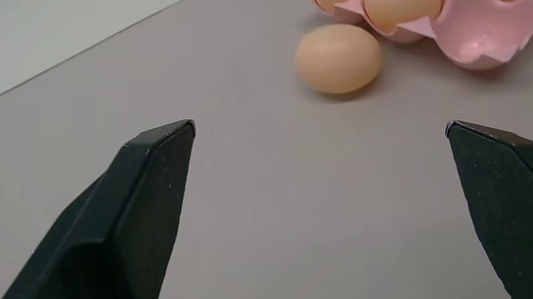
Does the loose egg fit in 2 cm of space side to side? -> nope
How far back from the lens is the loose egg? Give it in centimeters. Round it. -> 21
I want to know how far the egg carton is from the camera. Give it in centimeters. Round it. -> 21
